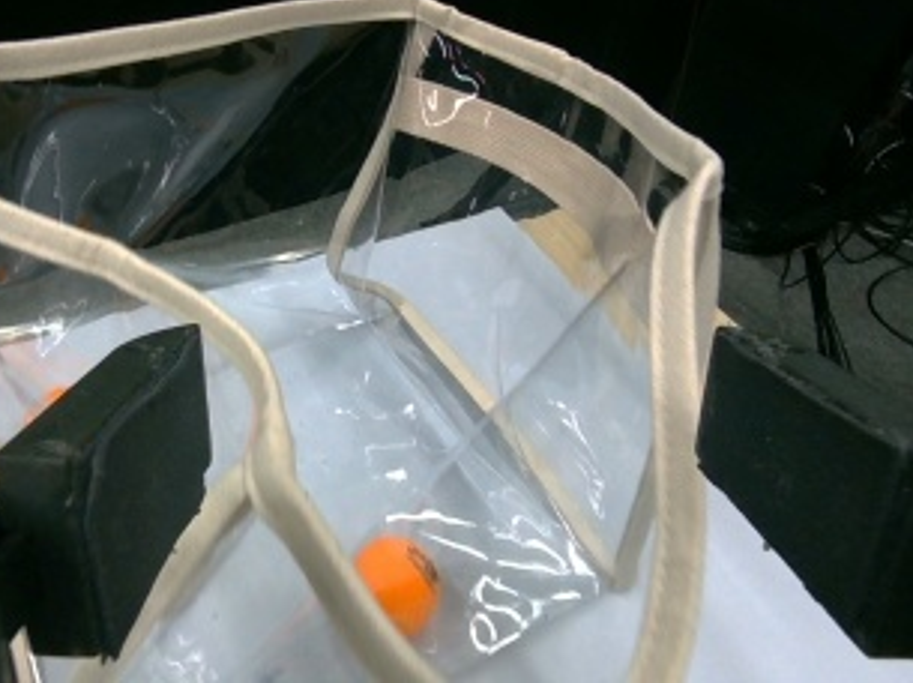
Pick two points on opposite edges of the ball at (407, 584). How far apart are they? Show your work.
Physical size: about 4.1 cm
Opposite edges: (374, 537), (432, 620)
Apparent size = sqrt((432 - 374)^2 + (620 - 537)^2) = 101 px
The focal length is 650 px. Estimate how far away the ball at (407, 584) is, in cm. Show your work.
Depth = focal length * physical size / apparent size = 650 * 4.1 / 101 = 26.4 cm
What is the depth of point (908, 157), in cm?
156.0
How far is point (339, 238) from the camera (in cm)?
34.7
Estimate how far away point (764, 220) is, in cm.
146.2
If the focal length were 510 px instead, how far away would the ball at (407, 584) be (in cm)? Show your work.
Depth = focal length * physical size / apparent size = 510 * 4.1 / 101 = 20.7 cm
